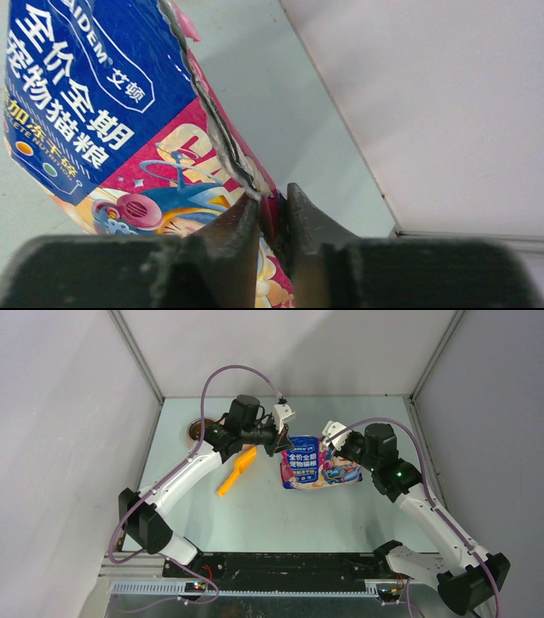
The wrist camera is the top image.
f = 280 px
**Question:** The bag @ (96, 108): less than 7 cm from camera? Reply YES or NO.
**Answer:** NO

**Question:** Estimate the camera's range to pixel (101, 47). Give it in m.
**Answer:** Its depth is about 0.118 m.

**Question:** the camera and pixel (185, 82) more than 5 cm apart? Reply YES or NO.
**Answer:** YES

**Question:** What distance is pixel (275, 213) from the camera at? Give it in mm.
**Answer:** Pixel (275, 213) sits about 123 mm away.

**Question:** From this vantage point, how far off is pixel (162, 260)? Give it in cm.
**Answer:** It's 3.3 cm away.

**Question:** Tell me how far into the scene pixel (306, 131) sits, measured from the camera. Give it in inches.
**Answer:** Looks like 21.9 in.

